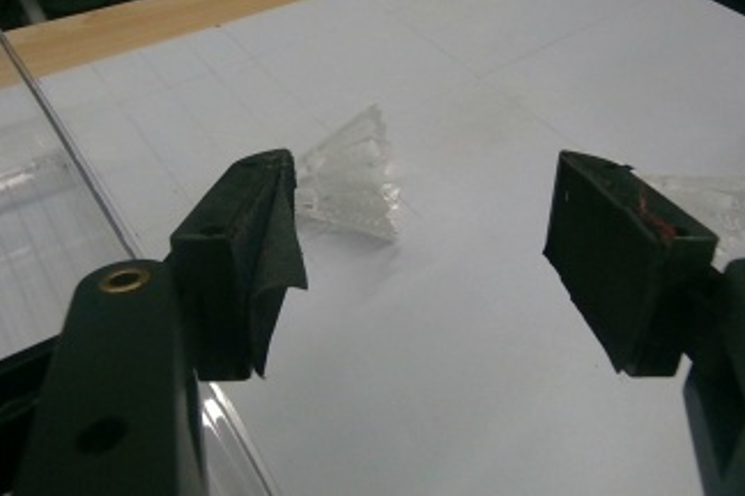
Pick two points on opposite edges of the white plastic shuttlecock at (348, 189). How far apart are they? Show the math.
Physical span ≈ 4.8 cm
Endpoints: (348, 122), (348, 228)
Span in the image = 228 - 122 = 106 px
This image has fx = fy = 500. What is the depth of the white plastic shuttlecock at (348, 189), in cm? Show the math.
Depth = focal length × physical span / span in the image = 500 × 4.8 / 106 = 22.6 cm
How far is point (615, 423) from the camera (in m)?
0.20
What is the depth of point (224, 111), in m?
0.30
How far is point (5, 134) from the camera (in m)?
0.28
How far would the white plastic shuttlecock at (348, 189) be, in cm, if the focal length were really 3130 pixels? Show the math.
Depth = focal length × physical span / span in the image = 3130 × 4.8 / 106 = 141.7 cm
